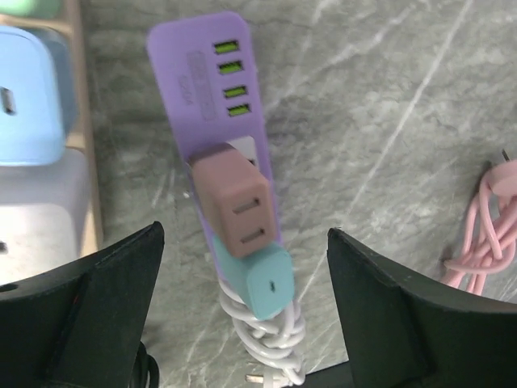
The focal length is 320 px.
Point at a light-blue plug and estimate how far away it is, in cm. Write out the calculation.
Location: (28, 93)
Edge pixels: (38, 29), (38, 165)
Size in the image = 165 - 29 = 136 px
Real size: about 4.3 cm
Distance = focal length * real size / size in the image = 320 * 4.3 / 136 = 10.1 cm
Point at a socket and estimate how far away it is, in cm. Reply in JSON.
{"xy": [208, 71], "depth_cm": 15.3}
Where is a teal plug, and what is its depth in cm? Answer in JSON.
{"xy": [267, 280], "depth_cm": 16.5}
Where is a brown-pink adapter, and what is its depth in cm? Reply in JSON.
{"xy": [235, 199], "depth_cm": 13.4}
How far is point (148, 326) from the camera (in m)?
0.255
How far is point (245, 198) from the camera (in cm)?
13.6
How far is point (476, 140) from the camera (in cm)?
28.7
